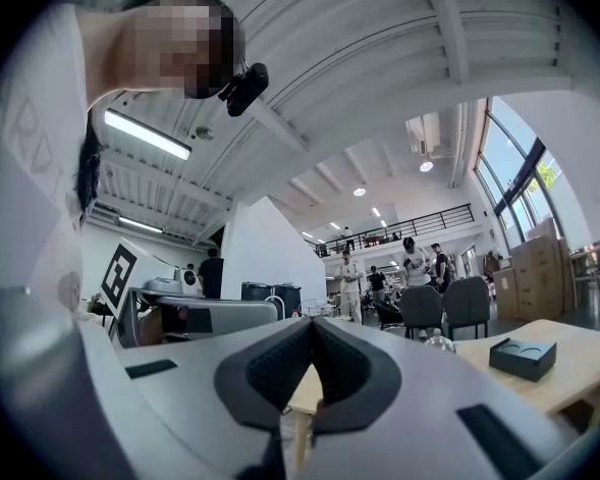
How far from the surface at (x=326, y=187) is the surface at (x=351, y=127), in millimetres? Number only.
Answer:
5660
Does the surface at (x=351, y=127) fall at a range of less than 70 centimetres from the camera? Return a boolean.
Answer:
False
